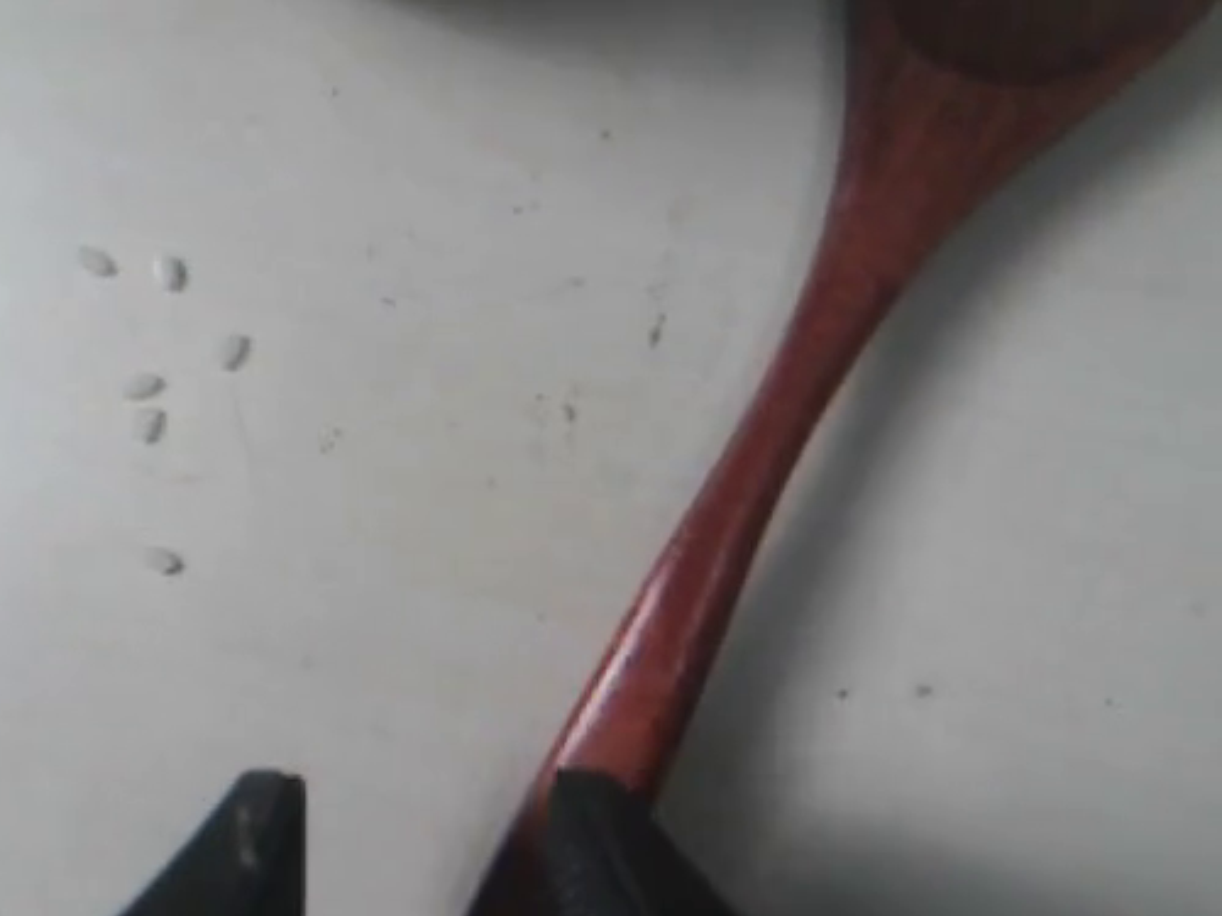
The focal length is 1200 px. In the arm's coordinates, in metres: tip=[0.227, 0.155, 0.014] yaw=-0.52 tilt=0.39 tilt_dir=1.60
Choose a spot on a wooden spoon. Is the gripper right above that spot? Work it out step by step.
Wooden spoon: at (964, 86)
Going straight down, the gripper lands at: (475, 791)
Gap right in the picture ≈ 0.053 m
Gap up in the picture ≈ 0.081 m
Picture right, in the arm's axes = (cos(yaw), sin(yaw)) = (cos(-0.52), sin(-0.52)) = (0.868, -0.497)
Picture up, in the arm's axes = (-sin(yaw), cos(yaw)) = (0.497, 0.868)
Move = gap right × picture right + gap up × picture up = 0.053 × (0.868, -0.497) + 0.081 × (0.497, 0.868) = (0.086, 0.044) m
Goal = tip + move = (0.227, 0.155) + (0.086, 0.044) = (0.313, 0.199) m
Distance to move = √(0.086² + 0.044²) = 0.097 m
Lined up (within 0.02 m)? 0.097 ≥ 0.02, so no
